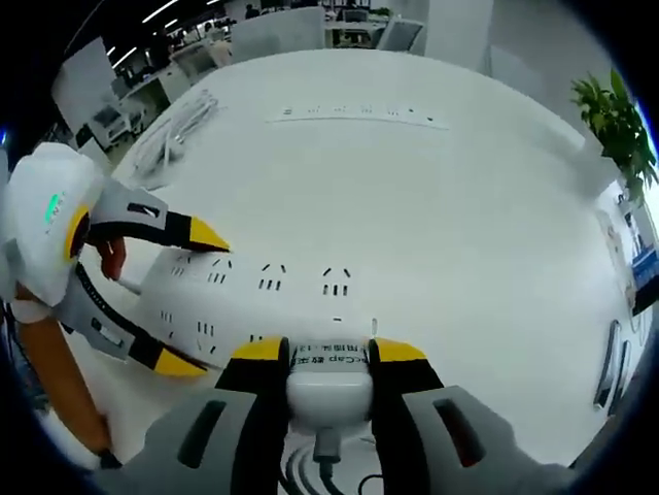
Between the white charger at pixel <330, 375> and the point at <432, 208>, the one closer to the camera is the white charger at pixel <330, 375>.
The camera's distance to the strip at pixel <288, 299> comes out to 0.138 m.
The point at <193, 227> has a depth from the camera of 0.151 m.
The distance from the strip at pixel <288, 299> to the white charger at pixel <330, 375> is 0.071 m.
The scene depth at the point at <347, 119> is 0.283 m.
